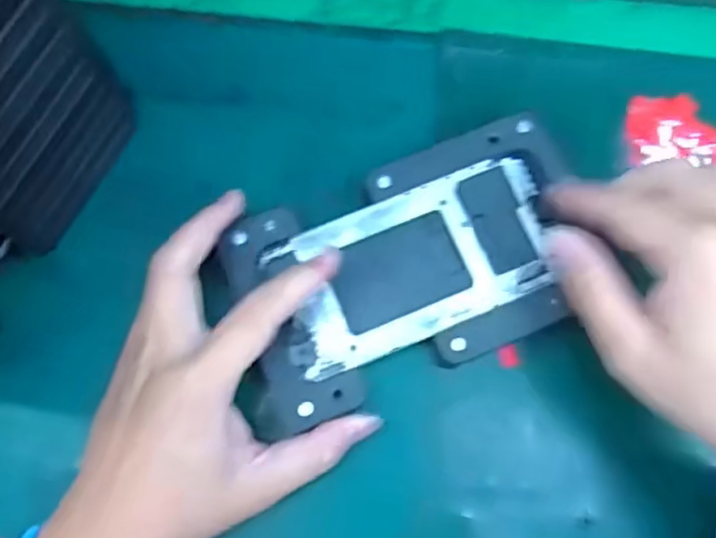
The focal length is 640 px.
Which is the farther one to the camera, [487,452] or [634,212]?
[487,452]

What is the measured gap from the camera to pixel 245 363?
284mm

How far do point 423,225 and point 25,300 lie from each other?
221 millimetres

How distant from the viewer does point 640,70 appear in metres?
0.392

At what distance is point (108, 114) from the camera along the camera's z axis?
339 millimetres

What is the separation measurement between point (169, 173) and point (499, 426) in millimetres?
232

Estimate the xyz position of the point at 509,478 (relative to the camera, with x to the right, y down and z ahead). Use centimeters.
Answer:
(8.0, 11.2, 33.9)

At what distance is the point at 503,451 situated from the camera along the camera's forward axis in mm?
343

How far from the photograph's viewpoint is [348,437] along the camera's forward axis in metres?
0.301

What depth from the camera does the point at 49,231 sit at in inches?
13.37

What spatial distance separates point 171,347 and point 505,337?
0.537 ft

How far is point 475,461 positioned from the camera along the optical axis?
343 mm

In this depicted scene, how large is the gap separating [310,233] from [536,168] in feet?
0.414

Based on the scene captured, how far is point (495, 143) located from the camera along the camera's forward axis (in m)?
0.348

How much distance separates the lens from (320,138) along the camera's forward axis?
371 millimetres

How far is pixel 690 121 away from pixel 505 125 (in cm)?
11.3

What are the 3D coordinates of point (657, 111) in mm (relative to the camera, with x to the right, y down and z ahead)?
(176, -92, 374)

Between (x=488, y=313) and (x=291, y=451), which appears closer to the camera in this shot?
(x=291, y=451)

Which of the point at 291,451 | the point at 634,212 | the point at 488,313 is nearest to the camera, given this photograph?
the point at 634,212

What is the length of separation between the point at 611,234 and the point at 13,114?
26.2cm

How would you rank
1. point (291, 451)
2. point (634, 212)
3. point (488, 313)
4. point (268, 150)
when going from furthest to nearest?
point (268, 150), point (488, 313), point (291, 451), point (634, 212)

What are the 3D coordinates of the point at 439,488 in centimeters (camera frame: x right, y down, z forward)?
(4.3, 11.7, 34.0)

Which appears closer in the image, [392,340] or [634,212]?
[634,212]
